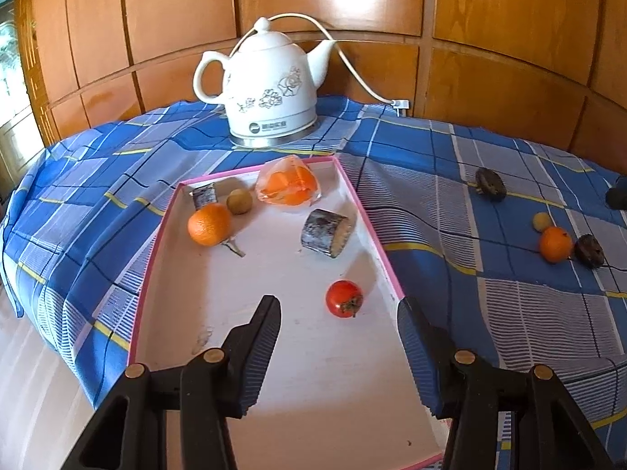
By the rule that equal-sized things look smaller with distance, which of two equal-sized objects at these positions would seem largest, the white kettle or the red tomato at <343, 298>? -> the red tomato
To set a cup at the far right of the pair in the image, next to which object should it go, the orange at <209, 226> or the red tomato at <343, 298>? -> the red tomato
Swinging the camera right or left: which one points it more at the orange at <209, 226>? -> left
